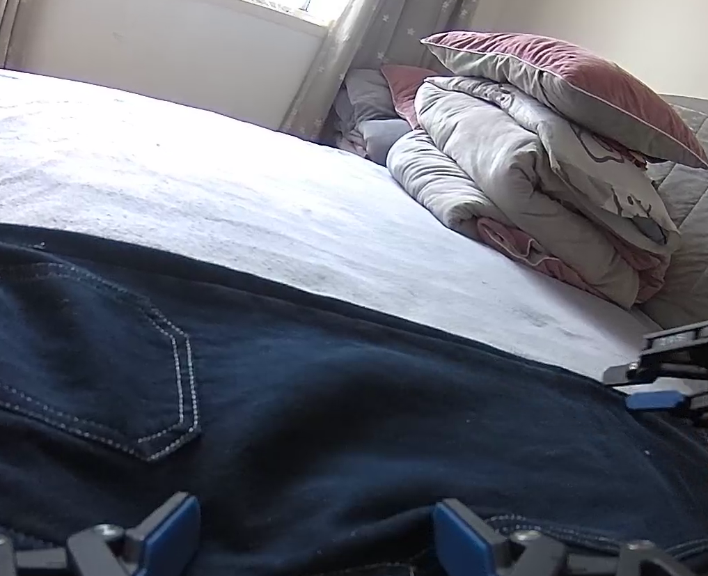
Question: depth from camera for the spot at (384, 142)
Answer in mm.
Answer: 1862

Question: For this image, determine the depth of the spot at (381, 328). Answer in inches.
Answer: 11.8

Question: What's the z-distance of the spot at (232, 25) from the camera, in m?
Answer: 2.105

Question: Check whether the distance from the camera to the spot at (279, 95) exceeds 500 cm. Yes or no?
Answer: No

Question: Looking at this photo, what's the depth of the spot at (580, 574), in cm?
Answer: 7.8

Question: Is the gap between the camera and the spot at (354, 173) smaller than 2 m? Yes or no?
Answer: Yes

